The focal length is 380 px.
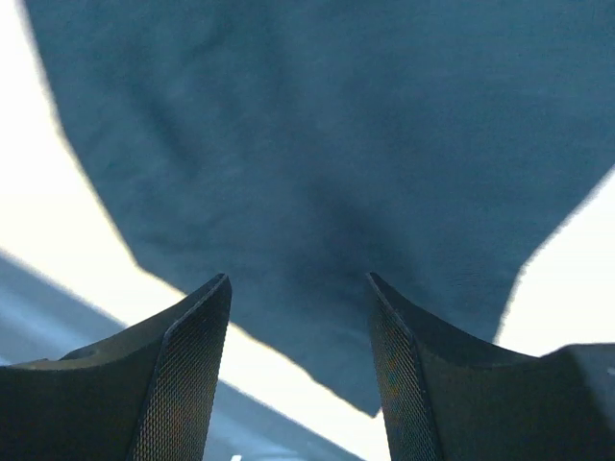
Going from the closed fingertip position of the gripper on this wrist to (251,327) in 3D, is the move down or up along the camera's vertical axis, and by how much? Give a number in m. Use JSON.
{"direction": "down", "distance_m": 0.042}

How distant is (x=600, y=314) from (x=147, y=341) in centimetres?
22.8

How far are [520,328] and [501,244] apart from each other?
0.195 feet

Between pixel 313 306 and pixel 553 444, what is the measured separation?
0.629ft

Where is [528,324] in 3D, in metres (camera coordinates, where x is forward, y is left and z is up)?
(0.214, -0.124, -0.052)

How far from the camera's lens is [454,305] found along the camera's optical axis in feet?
0.705

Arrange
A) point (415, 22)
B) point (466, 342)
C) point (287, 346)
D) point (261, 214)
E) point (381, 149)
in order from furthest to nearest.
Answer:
point (287, 346), point (261, 214), point (381, 149), point (415, 22), point (466, 342)

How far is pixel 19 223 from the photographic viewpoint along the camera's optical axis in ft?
0.786

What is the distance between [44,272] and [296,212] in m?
0.186

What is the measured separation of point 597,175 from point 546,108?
0.041 metres

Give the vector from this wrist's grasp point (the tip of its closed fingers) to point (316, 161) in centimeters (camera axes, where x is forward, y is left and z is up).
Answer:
(3.8, -0.9, 5.4)

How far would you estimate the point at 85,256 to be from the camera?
244mm

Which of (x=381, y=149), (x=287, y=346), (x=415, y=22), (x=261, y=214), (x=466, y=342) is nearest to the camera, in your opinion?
(x=466, y=342)

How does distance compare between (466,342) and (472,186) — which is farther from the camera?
(472,186)

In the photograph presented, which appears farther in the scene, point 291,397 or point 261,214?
point 291,397

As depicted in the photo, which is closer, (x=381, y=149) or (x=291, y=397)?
(x=381, y=149)

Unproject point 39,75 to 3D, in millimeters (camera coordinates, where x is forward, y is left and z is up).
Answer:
(192, 138, 81)

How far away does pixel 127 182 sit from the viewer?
213mm

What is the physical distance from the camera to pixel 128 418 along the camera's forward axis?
68 millimetres

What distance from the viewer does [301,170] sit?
190 mm

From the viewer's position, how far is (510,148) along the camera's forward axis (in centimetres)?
17.1

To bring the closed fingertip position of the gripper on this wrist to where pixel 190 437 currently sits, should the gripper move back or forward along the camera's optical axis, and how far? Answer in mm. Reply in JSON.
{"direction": "back", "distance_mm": 47}

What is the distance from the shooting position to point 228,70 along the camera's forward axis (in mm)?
174

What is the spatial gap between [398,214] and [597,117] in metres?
0.093

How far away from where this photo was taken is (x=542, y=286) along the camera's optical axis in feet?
0.661

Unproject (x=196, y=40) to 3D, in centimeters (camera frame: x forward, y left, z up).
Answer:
(17.1, 5.1, 8.7)

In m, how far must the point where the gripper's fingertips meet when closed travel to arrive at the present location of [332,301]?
0.081
